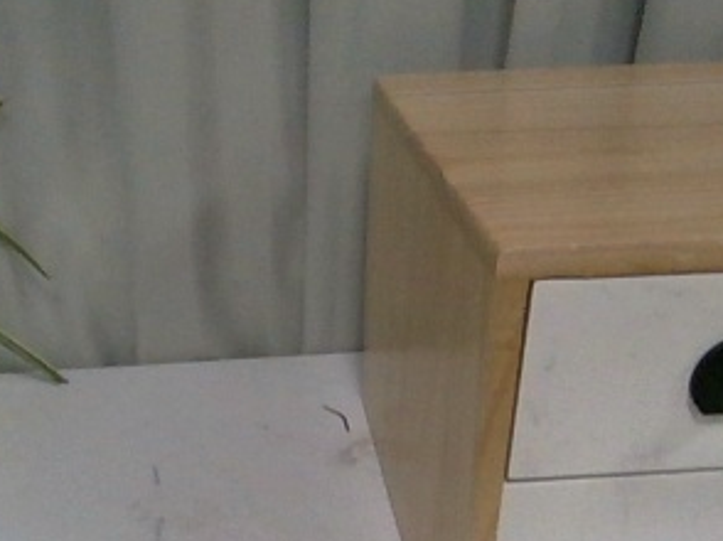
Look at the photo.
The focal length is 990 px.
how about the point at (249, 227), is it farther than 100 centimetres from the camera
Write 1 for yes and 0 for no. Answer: 0
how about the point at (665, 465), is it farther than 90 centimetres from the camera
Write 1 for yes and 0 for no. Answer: 0
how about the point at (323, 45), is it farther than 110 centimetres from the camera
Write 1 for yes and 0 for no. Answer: 0
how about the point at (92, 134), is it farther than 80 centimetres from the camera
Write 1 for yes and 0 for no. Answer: 0
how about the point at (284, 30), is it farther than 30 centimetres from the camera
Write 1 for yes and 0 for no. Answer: 1
